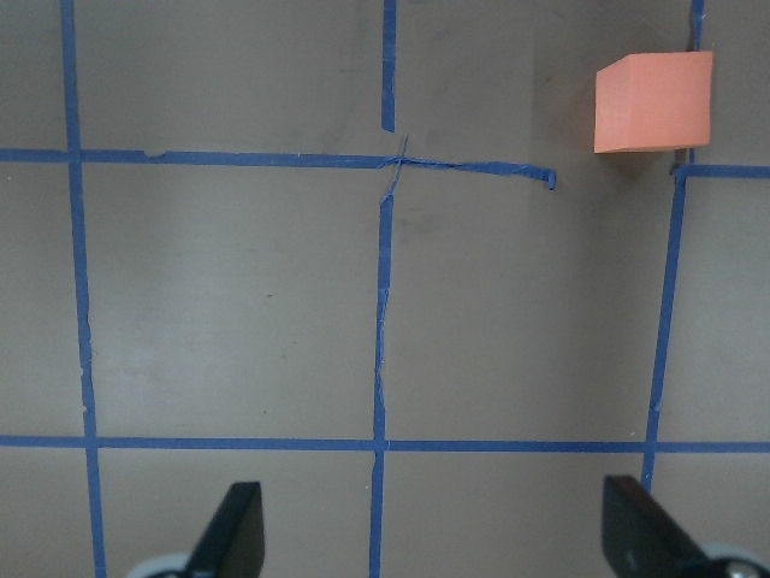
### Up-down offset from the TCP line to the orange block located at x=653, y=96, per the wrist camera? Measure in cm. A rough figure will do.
up 17

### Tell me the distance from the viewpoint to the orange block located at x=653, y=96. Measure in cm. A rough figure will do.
38

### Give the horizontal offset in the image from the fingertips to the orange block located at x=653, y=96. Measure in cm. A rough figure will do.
right 17

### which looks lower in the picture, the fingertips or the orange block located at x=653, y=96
the fingertips

